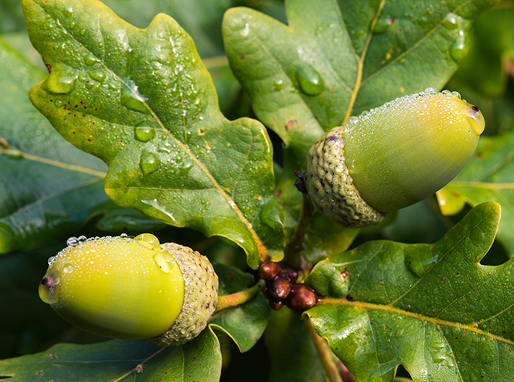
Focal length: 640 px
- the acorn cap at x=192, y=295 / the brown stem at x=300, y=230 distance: 2.8 centimetres
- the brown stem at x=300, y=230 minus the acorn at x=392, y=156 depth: 2.1 centimetres
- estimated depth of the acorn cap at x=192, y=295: 9.3 centimetres
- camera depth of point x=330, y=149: 9.8 centimetres
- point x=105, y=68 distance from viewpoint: 10.1 centimetres
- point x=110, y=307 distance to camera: 8.6 centimetres
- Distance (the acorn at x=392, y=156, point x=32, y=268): 9.8 centimetres
